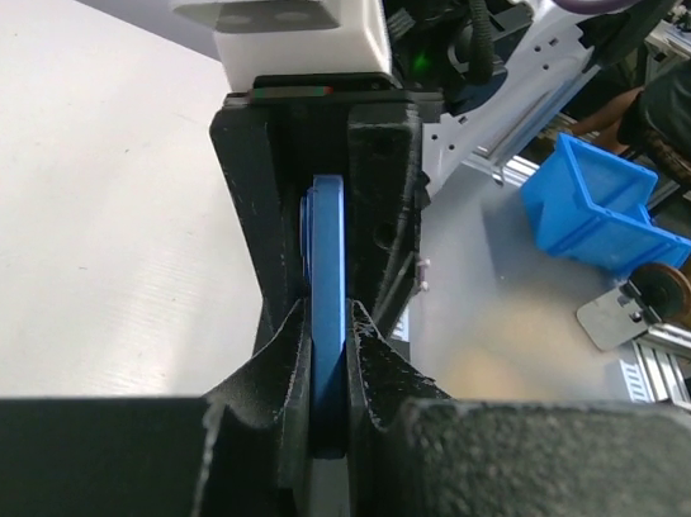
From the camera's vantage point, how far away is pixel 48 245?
0.435 m

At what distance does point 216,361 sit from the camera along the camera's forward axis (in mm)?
445

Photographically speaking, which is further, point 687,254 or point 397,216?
point 687,254

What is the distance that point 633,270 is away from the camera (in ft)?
2.636

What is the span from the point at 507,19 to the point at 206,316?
345 millimetres

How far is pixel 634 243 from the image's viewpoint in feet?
2.422

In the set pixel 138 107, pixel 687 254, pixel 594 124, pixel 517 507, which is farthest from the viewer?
pixel 594 124

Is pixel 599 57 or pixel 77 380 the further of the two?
pixel 599 57

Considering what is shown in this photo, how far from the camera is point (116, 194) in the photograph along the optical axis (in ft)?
1.617

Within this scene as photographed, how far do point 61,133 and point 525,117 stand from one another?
2.091ft

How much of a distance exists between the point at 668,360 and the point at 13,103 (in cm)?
91.9

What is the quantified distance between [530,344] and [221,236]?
0.406 metres

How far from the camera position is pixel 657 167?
2055 millimetres

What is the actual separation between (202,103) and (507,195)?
1.596ft

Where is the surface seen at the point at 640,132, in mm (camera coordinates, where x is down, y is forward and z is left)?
(-512, 2016, -1199)

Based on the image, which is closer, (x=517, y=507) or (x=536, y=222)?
(x=517, y=507)

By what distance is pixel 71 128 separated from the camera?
1.683ft

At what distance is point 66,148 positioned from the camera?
0.496 m

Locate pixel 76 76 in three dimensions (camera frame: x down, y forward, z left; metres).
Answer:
(-0.207, 0.554, 0.307)

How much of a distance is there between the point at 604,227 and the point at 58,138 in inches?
27.05

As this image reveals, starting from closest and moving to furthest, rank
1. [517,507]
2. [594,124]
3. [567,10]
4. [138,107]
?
[517,507]
[567,10]
[138,107]
[594,124]

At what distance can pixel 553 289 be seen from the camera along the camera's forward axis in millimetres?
719

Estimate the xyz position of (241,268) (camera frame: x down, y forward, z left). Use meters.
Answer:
(0.010, 0.511, 0.107)
